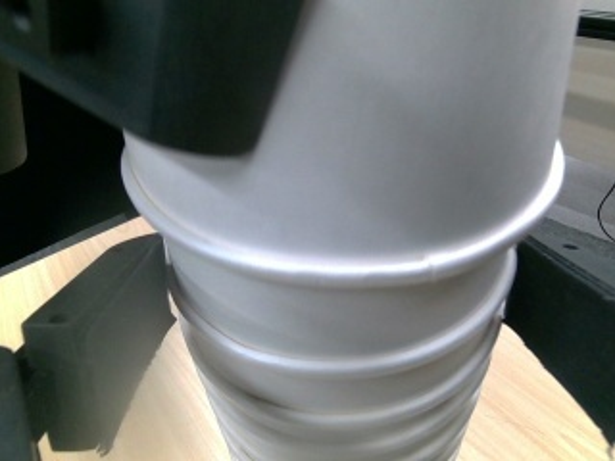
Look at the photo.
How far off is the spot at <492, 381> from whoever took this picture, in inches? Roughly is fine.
About 14 in.
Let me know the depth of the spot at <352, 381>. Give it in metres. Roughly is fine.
About 0.07 m.
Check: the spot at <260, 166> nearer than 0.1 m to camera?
Yes.
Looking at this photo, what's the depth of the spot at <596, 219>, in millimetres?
About 1455 mm.
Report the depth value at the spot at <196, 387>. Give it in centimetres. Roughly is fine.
About 37 cm.
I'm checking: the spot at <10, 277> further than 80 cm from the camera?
No.
